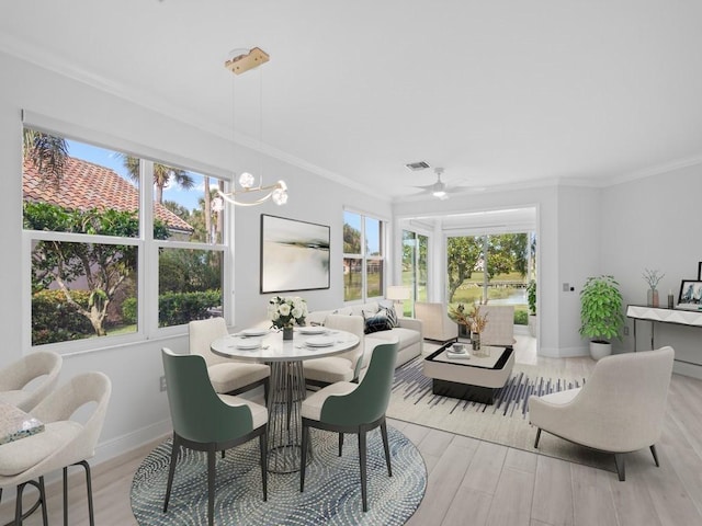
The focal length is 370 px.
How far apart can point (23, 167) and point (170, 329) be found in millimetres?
1546

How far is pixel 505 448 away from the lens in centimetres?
288

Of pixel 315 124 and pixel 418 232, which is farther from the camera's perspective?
pixel 418 232

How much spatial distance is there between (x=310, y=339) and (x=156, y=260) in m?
1.47

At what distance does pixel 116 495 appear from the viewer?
2.30m

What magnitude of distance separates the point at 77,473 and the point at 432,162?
458 centimetres

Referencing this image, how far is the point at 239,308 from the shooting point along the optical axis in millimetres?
3855

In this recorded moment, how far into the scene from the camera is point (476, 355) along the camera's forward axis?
4.25m

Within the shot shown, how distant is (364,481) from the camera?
7.04 ft

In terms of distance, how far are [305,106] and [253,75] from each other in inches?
23.6

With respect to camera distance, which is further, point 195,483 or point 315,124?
point 315,124

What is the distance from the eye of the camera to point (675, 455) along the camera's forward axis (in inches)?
109

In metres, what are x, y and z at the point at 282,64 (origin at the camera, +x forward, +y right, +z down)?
(2.52, -0.46, -1.34)

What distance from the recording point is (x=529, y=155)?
4531mm

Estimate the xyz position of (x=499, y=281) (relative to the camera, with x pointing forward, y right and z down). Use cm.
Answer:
(825, 328, 40)

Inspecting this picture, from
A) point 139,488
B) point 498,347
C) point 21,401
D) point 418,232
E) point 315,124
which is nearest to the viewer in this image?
point 21,401

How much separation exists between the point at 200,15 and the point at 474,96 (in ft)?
6.76

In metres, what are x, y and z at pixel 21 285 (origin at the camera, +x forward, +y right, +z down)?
(2.37, -2.08, 0.14)

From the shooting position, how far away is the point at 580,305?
5762mm

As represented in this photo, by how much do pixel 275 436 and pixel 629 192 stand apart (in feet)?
19.2

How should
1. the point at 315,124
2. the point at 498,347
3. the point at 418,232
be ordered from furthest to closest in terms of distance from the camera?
the point at 418,232 > the point at 498,347 > the point at 315,124

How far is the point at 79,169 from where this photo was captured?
2.73m

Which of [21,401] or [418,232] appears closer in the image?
[21,401]
